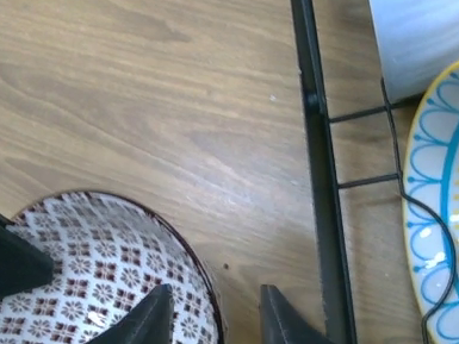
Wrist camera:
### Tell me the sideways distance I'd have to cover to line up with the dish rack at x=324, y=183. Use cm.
4.7 cm right

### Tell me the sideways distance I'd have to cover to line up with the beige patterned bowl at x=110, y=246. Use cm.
4.7 cm left

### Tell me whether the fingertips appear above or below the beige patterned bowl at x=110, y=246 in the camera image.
below

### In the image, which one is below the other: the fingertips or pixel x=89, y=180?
the fingertips

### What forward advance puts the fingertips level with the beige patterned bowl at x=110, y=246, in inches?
1.7 in

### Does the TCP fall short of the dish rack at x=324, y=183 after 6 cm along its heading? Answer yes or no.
yes

